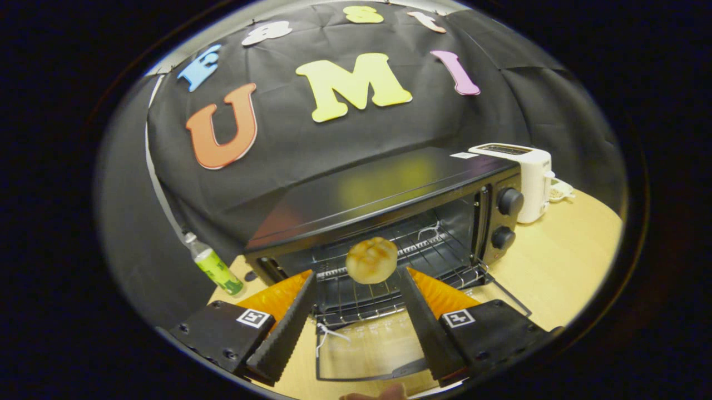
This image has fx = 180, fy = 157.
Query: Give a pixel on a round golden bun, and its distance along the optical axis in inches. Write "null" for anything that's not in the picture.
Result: (371,259), 8.2 inches
